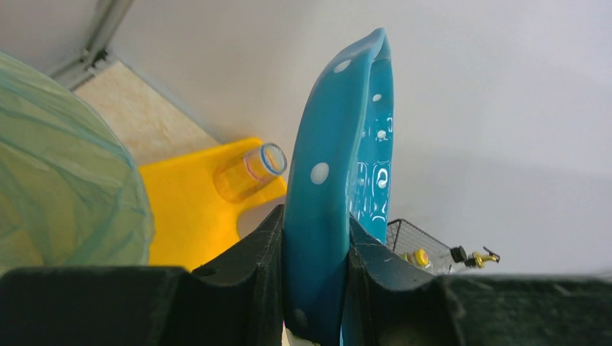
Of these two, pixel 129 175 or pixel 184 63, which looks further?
pixel 184 63

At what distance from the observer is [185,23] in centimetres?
51.9

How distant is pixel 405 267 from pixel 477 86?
0.555 metres

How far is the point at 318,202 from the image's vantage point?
0.345 feet

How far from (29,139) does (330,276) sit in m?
0.257

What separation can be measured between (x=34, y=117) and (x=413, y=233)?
62.4cm

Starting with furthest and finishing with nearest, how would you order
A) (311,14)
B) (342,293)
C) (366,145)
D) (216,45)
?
(216,45) → (311,14) → (366,145) → (342,293)

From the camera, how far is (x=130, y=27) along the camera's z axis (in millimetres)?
534

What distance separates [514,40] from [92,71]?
69.4 cm

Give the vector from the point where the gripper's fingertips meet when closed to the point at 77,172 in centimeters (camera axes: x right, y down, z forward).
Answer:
(-18.2, -2.0, 9.1)

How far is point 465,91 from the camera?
0.542 m

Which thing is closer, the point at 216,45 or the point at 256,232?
the point at 256,232

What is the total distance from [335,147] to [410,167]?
23.54 inches

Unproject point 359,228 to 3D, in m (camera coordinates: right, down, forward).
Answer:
(0.017, 0.020, 0.110)

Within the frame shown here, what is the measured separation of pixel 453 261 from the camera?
25.37 inches

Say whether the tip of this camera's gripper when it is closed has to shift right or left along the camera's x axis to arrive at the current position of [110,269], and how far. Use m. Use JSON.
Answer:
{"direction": "left", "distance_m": 0.022}

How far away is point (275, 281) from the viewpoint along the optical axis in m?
0.090

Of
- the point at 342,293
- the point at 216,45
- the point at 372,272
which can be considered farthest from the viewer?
the point at 216,45

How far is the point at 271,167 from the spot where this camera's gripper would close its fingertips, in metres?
0.414

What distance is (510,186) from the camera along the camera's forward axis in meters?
0.669

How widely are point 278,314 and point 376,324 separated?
0.165 ft

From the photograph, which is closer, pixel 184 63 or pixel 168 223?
pixel 168 223

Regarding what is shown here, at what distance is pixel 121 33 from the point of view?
54.3cm

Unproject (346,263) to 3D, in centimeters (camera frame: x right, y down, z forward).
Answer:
(1.1, 2.7, 9.3)

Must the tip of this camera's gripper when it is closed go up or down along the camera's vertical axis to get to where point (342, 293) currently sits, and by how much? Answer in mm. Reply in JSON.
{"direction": "down", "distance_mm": 20}

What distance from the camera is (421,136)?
0.614 metres

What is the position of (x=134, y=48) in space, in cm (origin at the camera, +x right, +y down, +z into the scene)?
(-32.0, -22.6, 55.9)
